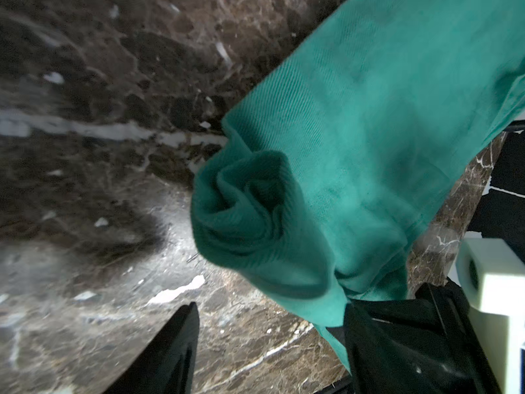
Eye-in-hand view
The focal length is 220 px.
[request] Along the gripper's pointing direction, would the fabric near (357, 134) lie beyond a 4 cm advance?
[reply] Yes.
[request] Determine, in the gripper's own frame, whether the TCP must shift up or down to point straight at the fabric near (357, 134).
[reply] Up.
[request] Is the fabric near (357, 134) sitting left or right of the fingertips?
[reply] right
